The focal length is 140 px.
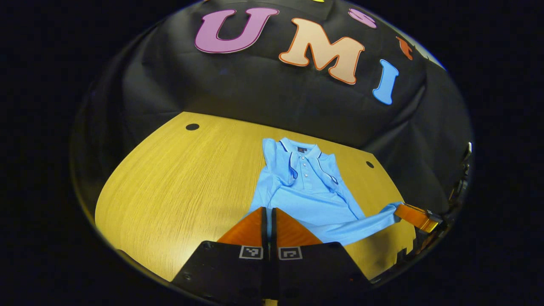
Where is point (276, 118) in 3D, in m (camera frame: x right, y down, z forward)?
(0.022, -0.173, 0.553)

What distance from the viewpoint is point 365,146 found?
641 mm

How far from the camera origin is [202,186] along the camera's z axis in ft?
0.869

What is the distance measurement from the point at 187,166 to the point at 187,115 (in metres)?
0.356

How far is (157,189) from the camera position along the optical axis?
21.4 centimetres

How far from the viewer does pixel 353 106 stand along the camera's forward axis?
48.4 cm

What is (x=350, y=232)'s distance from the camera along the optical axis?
0.613ft

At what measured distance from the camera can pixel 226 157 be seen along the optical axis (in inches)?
14.13

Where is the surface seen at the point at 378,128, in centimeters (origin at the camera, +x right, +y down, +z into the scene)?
(56.8, -16.0, 54.9)

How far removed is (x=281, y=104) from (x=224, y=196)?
43.1 centimetres

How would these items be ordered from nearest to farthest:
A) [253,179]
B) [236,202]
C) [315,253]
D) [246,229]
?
[315,253] < [246,229] < [236,202] < [253,179]

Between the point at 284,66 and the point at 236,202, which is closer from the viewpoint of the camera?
the point at 236,202

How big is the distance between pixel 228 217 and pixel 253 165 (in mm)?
174

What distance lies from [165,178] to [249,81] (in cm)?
45.2

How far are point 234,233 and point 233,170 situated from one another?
0.249 meters

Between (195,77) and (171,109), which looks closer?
(195,77)

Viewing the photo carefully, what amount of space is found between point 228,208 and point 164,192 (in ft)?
0.497

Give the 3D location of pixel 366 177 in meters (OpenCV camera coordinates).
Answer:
(0.373, 0.102, 0.433)

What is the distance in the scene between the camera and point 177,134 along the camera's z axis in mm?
385

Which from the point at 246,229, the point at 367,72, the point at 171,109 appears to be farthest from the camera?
the point at 171,109

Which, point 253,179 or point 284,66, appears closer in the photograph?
point 253,179

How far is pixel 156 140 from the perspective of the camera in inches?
12.97

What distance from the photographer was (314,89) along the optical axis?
45.0 cm
